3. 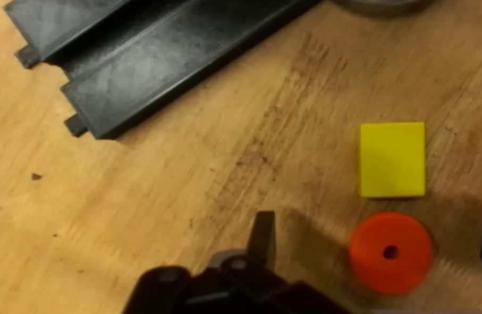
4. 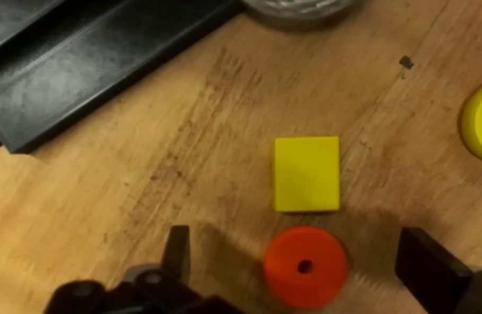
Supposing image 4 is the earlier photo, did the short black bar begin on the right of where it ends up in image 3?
No
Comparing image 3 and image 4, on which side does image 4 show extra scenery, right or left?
Right
